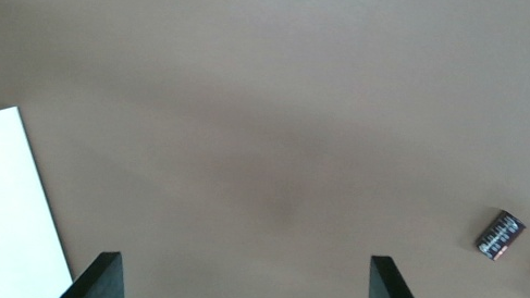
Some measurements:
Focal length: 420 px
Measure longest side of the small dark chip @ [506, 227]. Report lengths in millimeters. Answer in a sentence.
The real-world length of the small dark chip @ [506, 227] comes to approximately 58 mm.

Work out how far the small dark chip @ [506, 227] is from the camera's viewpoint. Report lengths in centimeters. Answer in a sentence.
The distance between the lens and the small dark chip @ [506, 227] is 53.4 cm.

